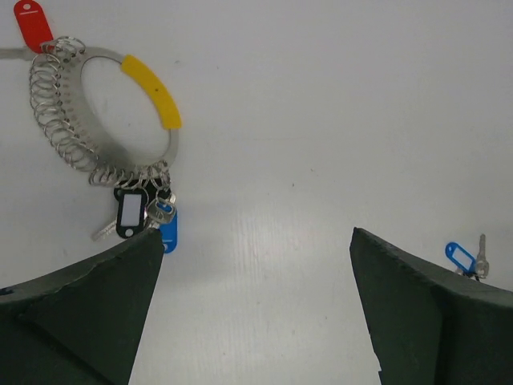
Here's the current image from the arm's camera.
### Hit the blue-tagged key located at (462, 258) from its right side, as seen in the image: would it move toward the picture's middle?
Yes.

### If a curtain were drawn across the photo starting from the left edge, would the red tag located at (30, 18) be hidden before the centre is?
Yes.

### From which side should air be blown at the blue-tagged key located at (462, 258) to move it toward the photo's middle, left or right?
Right.

